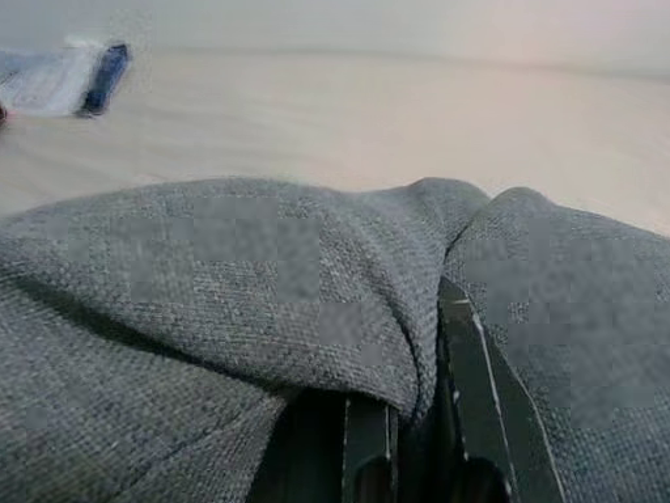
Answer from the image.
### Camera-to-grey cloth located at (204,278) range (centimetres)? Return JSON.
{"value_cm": 7.3}

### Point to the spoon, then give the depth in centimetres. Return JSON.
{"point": null, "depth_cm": null}

